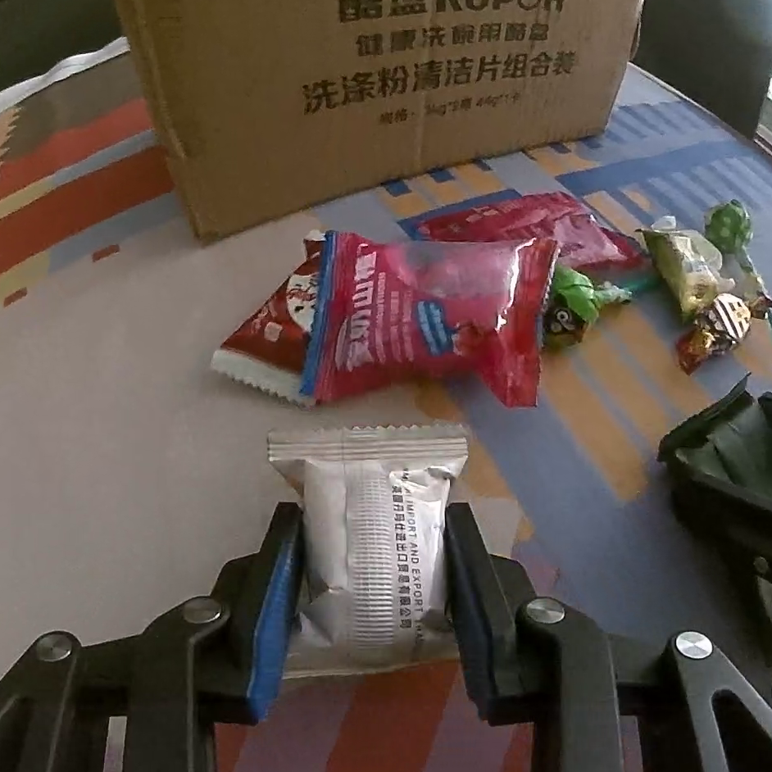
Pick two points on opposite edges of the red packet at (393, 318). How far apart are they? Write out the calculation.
True size ≈ 6.4 cm
Endpoints: (315, 316), (539, 324)
Size in pixels = √((539 - 315)² + (324 - 316)²) = 224 px
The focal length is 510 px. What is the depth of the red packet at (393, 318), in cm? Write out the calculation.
Depth = focal length × true size / size in pixels = 510 × 6.4 / 224 = 14.6 cm
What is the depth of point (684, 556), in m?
0.12
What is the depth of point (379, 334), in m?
0.14
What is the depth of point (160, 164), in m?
0.24
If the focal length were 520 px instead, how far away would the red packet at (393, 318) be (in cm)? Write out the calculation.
Depth = focal length × true size / size in pixels = 520 × 6.4 / 224 = 14.9 cm
